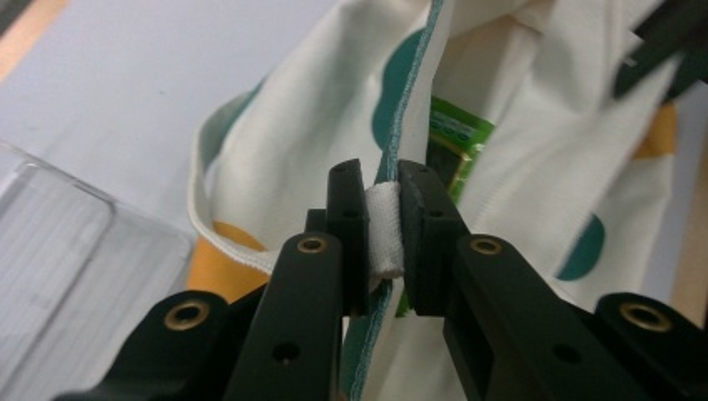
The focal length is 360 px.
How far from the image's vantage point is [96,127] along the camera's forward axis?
0.273 metres

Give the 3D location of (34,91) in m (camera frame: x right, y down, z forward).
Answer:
(-0.255, -0.087, 0.287)

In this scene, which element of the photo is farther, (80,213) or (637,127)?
(80,213)

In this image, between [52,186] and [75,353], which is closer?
[75,353]

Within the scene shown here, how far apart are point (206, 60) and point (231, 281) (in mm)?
213

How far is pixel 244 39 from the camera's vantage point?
29.1 centimetres

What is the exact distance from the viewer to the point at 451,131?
0.231 meters

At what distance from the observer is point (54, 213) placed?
25.5cm

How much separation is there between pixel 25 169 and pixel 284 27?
22.2 centimetres

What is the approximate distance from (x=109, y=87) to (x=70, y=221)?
109mm

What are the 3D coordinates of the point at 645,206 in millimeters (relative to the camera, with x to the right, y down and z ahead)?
(167, 3, 206)

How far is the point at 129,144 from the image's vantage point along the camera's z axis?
0.268 m

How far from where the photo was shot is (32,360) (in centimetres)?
22.5

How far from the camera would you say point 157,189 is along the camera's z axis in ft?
0.838

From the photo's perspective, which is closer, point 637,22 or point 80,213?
point 637,22

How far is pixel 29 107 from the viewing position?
28.2 centimetres

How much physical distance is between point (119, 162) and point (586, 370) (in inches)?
11.81

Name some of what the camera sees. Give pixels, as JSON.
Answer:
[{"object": "clear plastic tray", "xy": [65, 243]}]
